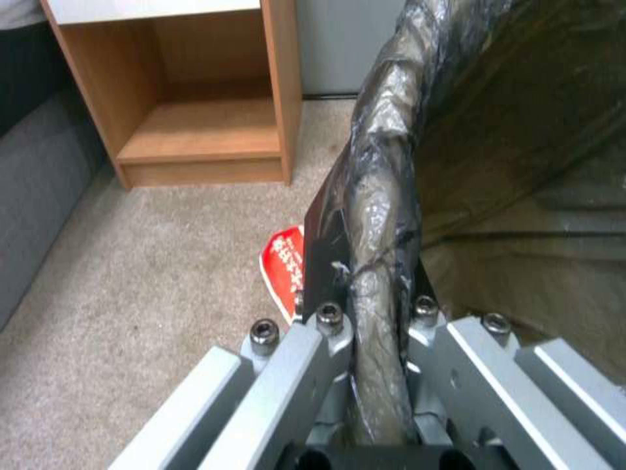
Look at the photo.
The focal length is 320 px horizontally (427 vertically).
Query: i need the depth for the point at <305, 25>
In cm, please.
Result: 81.3 centimeters, roughly.
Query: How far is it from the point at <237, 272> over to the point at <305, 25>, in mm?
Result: I'd say 537 millimeters.
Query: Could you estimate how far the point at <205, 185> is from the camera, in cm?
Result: The camera is 70.5 centimeters from the point at <205, 185>.
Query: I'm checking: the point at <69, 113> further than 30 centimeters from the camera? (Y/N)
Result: Y
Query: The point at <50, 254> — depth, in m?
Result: It's about 0.603 meters away.
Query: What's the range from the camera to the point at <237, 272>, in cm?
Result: Maybe 55.3 centimeters.
